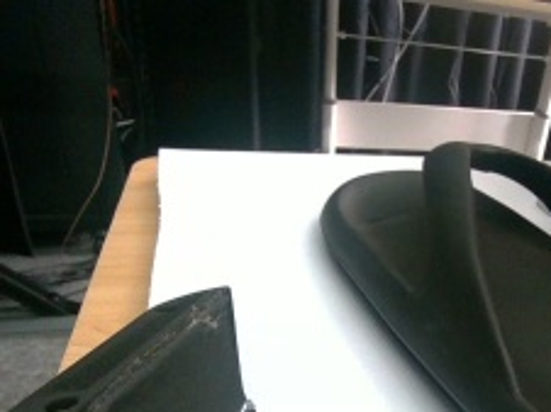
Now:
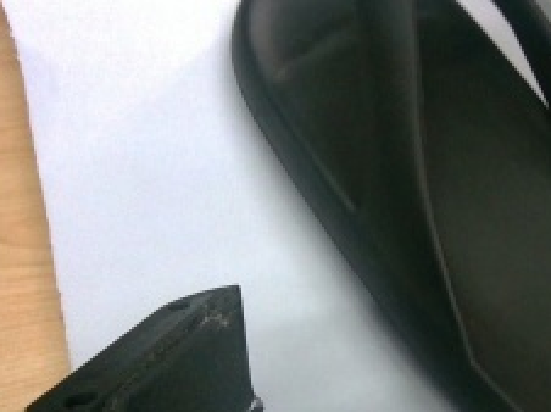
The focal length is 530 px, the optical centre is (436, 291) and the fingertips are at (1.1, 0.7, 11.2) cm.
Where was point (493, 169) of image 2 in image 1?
[532, 286]
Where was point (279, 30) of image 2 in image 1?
[361, 205]
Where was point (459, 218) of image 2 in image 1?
[505, 312]
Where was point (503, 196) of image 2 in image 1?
[542, 302]
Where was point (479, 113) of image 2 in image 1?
[519, 255]
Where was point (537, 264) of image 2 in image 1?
out of view
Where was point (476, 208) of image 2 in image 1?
[518, 308]
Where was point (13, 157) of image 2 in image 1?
[129, 281]
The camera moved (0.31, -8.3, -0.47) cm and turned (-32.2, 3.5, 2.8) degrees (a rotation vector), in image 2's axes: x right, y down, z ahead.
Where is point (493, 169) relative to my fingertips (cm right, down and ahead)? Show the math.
In image 1: (532, 286)
Lens distortion: small
With the camera's turn undone = (532, 286) rotated by (32.2, -3.5, -2.8) degrees = (504, -53)
Shift in y = -53 − 169 = -222 px
Pixels from centre = -53 − 291 = -344 px
Depth = (focal length × move down − pixels from centre × move ahead) / shift = (530 × (-8.3) − (-344) × (-0.47)) / (-222) = (-4399 − 161.68) / (-222) = -4560.68 / (-222) = 20.5 cm
Right of the camera = (x − centre x) × depth / focal length = (493 − 436) × 20.5 / 530 = 2.2 cm
Down from the camera = (y − centre y) × depth / focal length = (169 − 291) × 20.5 / 530 = -4.7 cm
From the fingertips = (right, down, depth) − fingertips = (2.2, -4.7, 20.5) − (1.1, 0.7, 11.2) = (1.1, -5.4, 9.3) cm
Would the fingertips close on that exact spot? no
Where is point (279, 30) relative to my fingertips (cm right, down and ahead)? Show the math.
In image 1: (361, 205)
Lens distortion: small
With the camera's turn undone = (361, 205) rotated by (32.2, -3.5, -2.8) degrees = (283, -174)
Shift in y = -174 − 30 = -204 px
Pixels from centre = -174 − 291 = -465 px
Depth = (focal length × move down − pixels from centre × move ahead) / shift = (530 × (-8.3) − (-465) × (-0.47)) / (-204) = (-4399 − 218.55) / (-204) = -4617.55 / (-204) = 22.6 cm
Right of the camera ≈ -6.8 cm
Down from the camera ≈ -11.3 cm
From the fingertips = (right, down, depth) − fingertips = (-6.8, -11.3, 22.6) − (1.1, 0.7, 11.2) = (-7.9, -12.0, 11.4) cm
Would the fingertips close on that exact spot? no
